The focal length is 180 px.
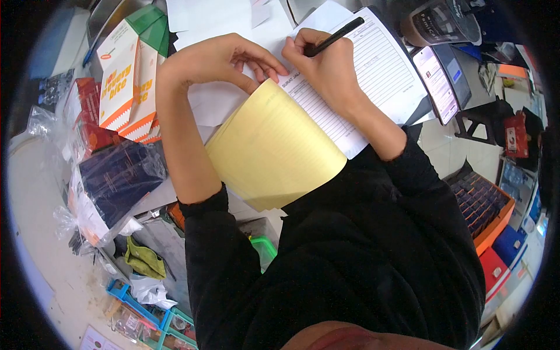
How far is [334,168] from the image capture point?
0.242 metres

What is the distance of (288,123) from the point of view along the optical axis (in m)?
0.219

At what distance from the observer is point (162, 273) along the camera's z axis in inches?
18.75

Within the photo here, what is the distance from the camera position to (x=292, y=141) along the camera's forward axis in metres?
0.229

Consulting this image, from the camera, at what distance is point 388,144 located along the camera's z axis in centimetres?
20.8

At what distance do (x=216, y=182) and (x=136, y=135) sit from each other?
15.6 cm

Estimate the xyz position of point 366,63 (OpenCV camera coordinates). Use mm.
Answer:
(120, -158, 199)

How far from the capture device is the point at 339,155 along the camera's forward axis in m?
0.241

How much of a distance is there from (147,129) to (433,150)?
156.7 cm

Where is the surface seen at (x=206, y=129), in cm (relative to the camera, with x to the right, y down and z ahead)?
(-12.4, -7.2, 26.8)

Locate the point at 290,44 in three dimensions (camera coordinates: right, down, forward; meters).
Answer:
(0.010, -0.159, 0.179)

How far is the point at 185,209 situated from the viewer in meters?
0.260

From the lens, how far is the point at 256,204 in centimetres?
32.8

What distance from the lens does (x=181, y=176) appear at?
0.697ft
